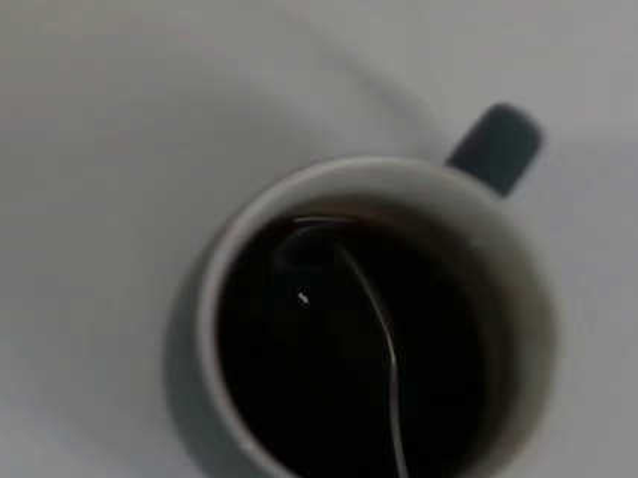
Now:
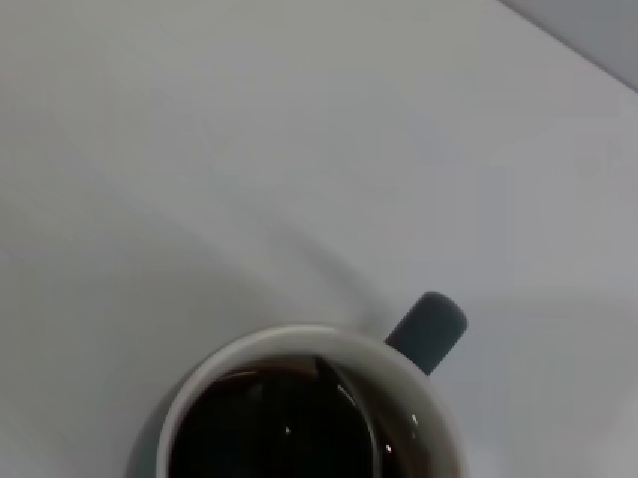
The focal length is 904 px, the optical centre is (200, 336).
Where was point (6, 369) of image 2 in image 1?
[17, 126]
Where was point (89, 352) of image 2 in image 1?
[107, 108]
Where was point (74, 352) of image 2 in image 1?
[90, 108]
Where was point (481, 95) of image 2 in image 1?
out of view
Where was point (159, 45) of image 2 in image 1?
out of view
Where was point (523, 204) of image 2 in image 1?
out of view
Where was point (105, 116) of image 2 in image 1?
out of view
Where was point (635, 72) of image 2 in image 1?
out of view
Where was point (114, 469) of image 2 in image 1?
[139, 233]
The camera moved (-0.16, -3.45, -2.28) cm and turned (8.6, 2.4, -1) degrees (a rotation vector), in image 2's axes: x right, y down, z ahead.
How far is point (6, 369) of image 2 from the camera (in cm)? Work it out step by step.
In image 1: (17, 126)
Lens distortion: small
Corrected for the turn = (17, 126) rotated by (-8.6, -2.4, 1) degrees = (-16, 261)
Shift in y = 261 - 369 = -108 px
Pixels from centre = 261 - 336 = -75 px
Depth = (focal length * move down - pixels from centre * move ahead) / shift = (904 * (-3.45) - (-75) * (-2.28)) / (-108) = (-3118.8 - 171) / (-108) = -3289.8 / (-108) = 30.5 cm
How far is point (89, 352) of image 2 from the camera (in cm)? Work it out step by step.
In image 1: (107, 108)
Lens distortion: small
Corrected for the turn = (107, 108) rotated by (-8.6, -2.4, 1) degrees = (74, 245)
Shift in y = 245 - 352 = -107 px
Pixels from centre = 245 - 336 = -91 px
Depth = (focal length * move down - pixels from centre * move ahead) / shift = (904 * (-3.45) - (-91) * (-2.28)) / (-107) = (-3118.8 - 207.48) / (-107) = -3326.28 / (-107) = 31.1 cm
